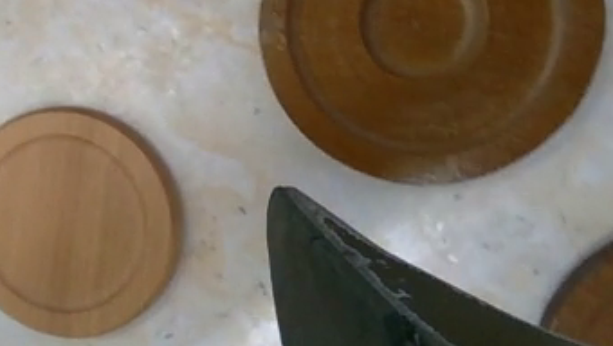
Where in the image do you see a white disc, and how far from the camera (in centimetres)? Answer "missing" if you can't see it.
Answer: missing
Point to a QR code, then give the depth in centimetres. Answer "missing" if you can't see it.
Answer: missing
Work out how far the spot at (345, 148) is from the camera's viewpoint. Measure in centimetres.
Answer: 28.1
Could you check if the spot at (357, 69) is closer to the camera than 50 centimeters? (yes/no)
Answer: Yes
